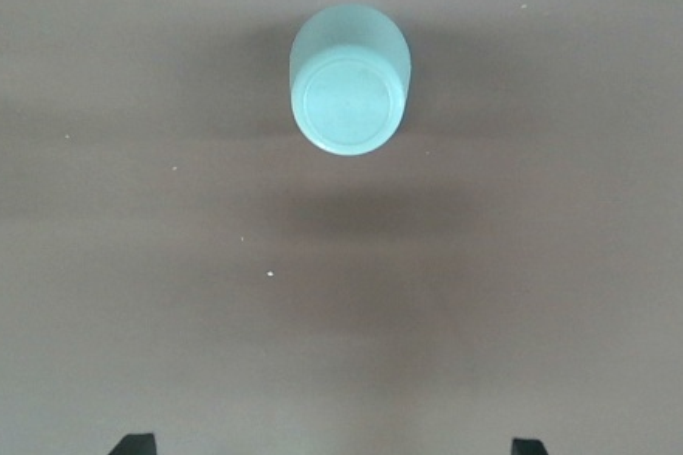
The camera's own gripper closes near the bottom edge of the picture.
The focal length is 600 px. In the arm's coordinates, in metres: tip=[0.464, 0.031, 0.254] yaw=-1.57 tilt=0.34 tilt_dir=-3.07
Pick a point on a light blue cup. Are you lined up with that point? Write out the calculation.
Light blue cup: pixel (349, 61)
Where the gripper would land: (347, 154)
Error right in the picture ≈ 0.003 m
Error up in the picture ≈ 0.074 m
Picture right, in the arm's axes = (cos(yaw), sin(yaw)) = (cos(-1.57), sin(-1.57)) = (0.001, -1.000)
Picture up, in the arm's axes = (-sin(yaw), cos(yaw)) = (1.000, 0.001)
Move = error right × picture right + error up × picture up = 0.003 × (0.001, -1.000) + 0.074 × (1.000, 0.001) = (0.074, -0.003) m
New position = tip + move = (0.464, 0.031) + (0.074, -0.003) = (0.538, 0.028) m
Distance to move = √(0.074² + (-0.003)²) = 0.074 m
Lined up (within 0.02 m)? 0.074 ≥ 0.02, so no
